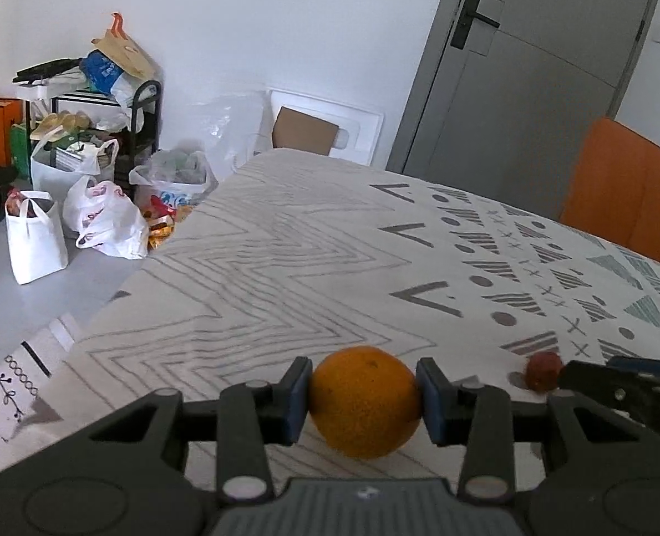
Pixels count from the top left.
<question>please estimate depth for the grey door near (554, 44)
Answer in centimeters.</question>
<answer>129.0</answer>
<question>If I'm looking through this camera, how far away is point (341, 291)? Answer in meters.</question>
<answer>0.249</answer>
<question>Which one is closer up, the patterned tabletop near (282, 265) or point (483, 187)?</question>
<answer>patterned tabletop near (282, 265)</answer>
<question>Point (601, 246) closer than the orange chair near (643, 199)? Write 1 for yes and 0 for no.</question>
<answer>1</answer>
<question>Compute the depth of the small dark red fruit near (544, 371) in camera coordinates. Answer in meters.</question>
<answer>0.205</answer>
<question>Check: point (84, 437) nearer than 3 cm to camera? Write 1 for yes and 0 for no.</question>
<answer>0</answer>
